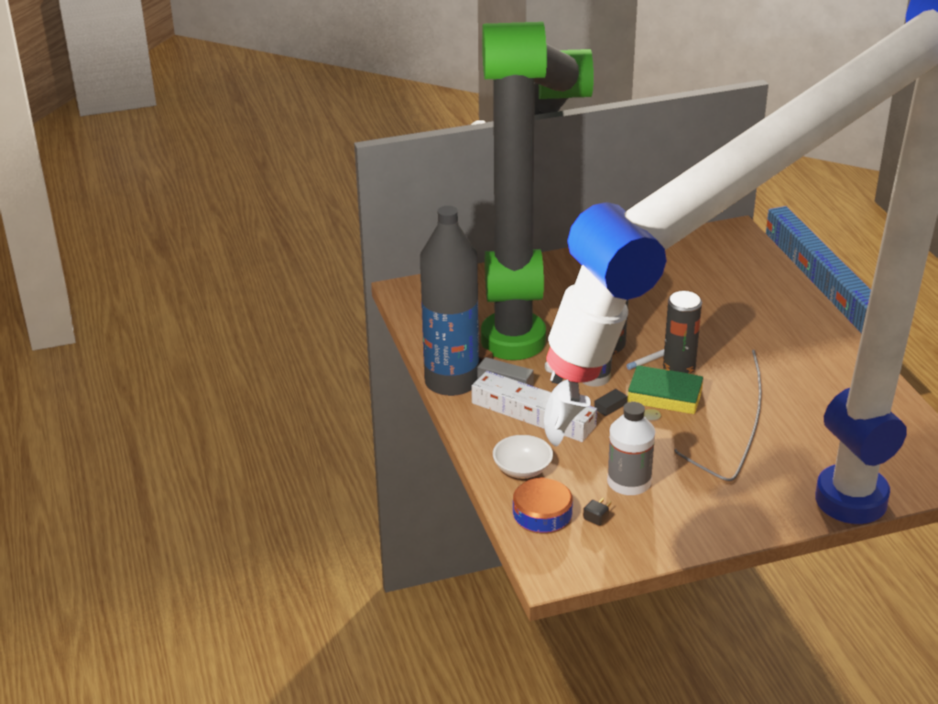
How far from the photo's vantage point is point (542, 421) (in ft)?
7.32

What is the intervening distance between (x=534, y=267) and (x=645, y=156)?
1.410 ft

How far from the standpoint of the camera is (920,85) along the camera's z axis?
67.64 inches

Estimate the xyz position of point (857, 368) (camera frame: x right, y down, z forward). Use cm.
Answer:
(52.0, 2.3, 194.8)

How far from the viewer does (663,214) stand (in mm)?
1590

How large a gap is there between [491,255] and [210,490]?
1.24 meters

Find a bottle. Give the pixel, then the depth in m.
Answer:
[450,307], 2.213 m

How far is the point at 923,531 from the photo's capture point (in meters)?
3.15

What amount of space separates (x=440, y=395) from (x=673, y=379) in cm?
36.9

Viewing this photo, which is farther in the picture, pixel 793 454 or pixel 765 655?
pixel 765 655

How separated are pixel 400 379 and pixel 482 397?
0.47 m

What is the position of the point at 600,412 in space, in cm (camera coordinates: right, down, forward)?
(20.4, 9.5, 226.7)

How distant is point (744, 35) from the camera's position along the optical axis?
14.573ft

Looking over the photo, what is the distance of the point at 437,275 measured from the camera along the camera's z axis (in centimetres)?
218.4

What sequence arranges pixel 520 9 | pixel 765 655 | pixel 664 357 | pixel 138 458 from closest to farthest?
pixel 664 357 < pixel 765 655 < pixel 520 9 < pixel 138 458

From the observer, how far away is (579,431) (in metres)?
2.20

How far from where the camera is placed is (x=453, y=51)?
4928mm

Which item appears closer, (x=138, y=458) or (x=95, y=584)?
(x=95, y=584)
